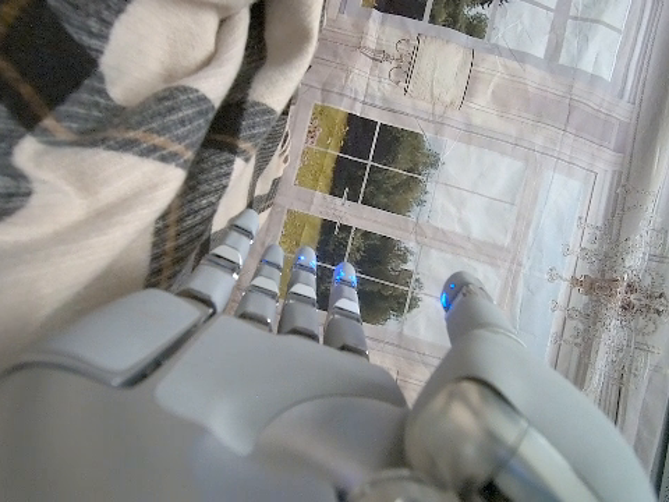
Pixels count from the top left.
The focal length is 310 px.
Q1. Say whether the plaid folds located at (34, 154) is located less than 280 millimetres from the camera that shot this.
A1. Yes

Q2. What is the direct line distance between the plaid folds located at (34, 154) and point (371, 290)? No need to be exact.
A2. Close to 499 millimetres.

Q3. Find the distance between point (43, 133) and the camera. No need to be exact.
A3. About 120 millimetres.

Q4. Is point (233, 20) located more distant from the camera compared to point (184, 98)?
A4. Yes

Q5. For the log: distance between point (625, 226) and point (233, 20)? No need to be exact.
A5. I'd say 738 millimetres.

Q6. Tell me how far into the scene point (126, 57) sits, measured from the camera. No need to be exact.
A6. Depth: 149 millimetres.

